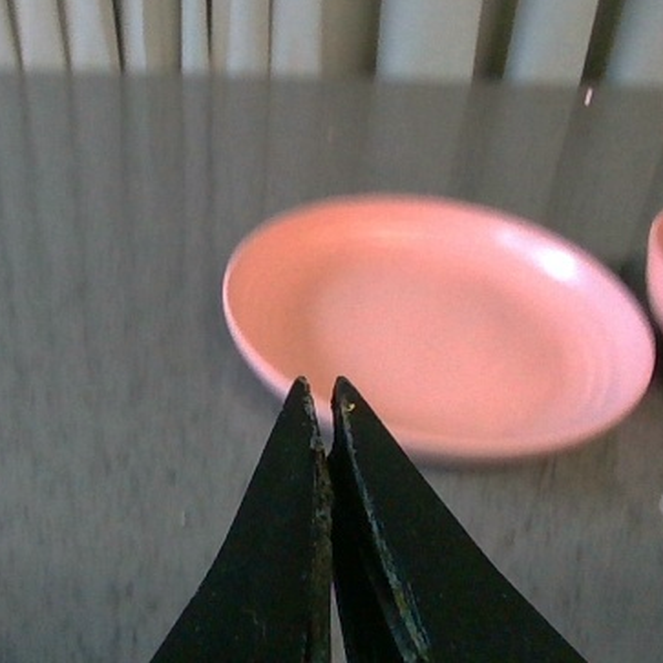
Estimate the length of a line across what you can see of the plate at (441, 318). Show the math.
Physical size ~ 18.6 cm
Edges: (231, 330), (651, 330)
Apparent size = 651 - 231 = 420 px
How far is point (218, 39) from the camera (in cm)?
71.1
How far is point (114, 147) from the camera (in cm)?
56.3
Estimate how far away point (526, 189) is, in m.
0.515
